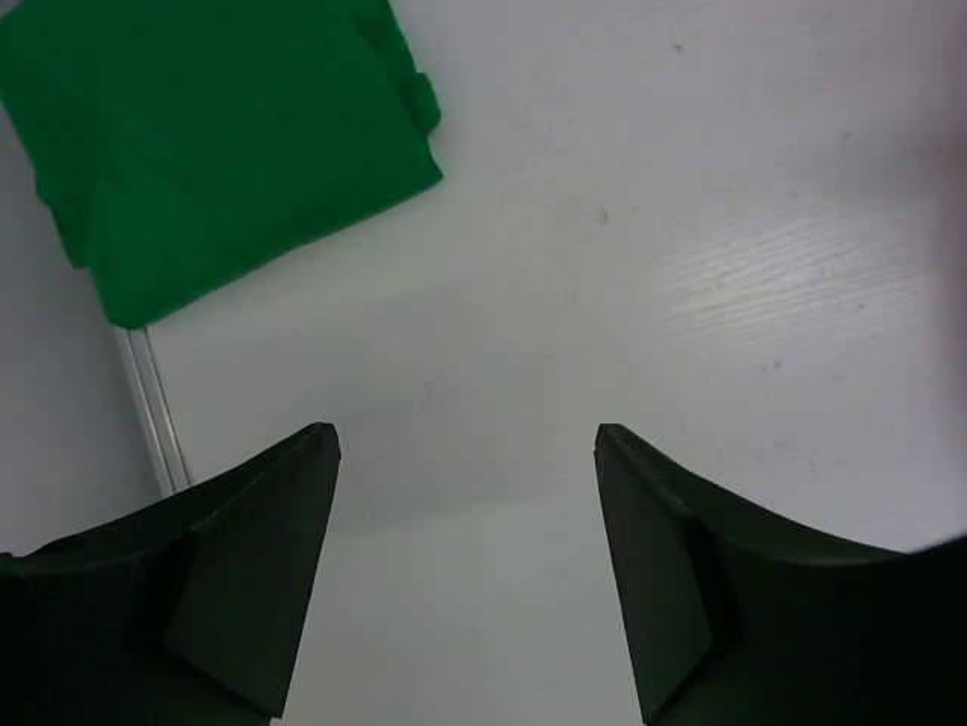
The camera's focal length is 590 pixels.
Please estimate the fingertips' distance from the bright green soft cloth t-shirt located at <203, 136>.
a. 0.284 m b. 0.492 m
a. 0.284 m

